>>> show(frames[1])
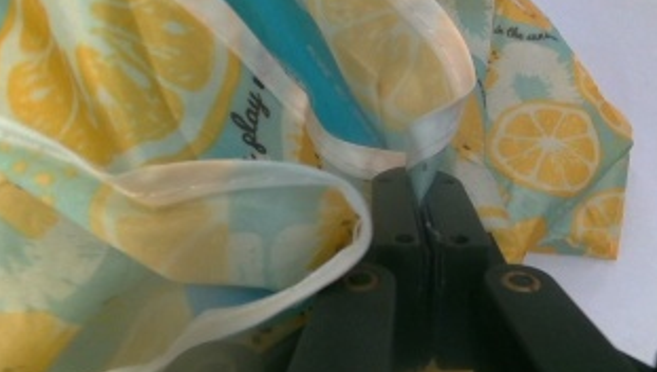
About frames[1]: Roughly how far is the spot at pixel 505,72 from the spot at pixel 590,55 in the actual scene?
0.112 meters
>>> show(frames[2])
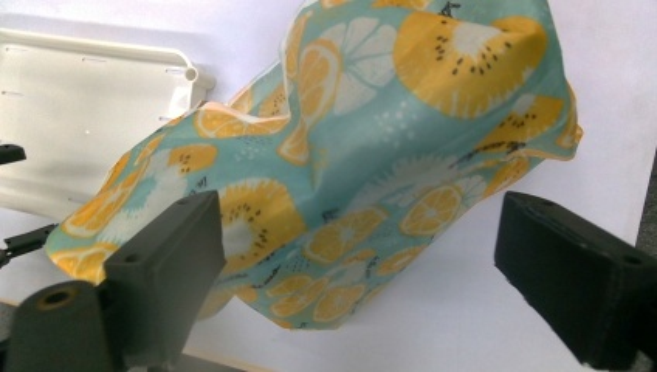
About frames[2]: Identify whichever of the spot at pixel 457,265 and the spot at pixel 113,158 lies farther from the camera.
the spot at pixel 113,158
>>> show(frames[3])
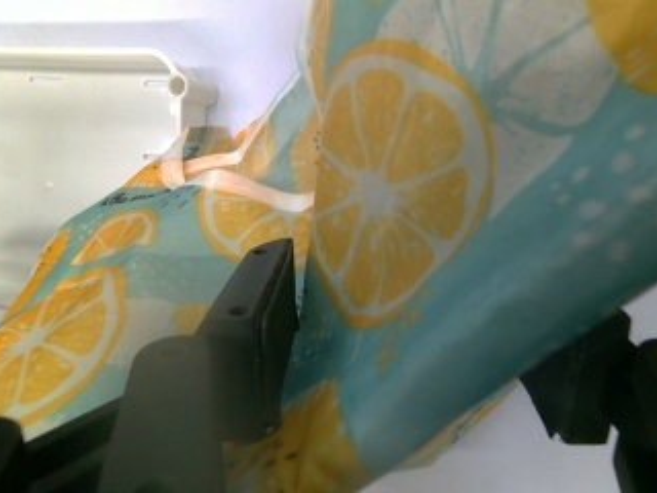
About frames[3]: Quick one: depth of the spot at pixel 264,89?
0.319 meters
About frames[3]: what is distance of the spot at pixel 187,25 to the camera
0.332 meters
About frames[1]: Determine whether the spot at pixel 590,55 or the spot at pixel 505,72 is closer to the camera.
the spot at pixel 505,72
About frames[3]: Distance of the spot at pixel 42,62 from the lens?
0.362 meters
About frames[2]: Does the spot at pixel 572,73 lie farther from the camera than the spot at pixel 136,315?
yes
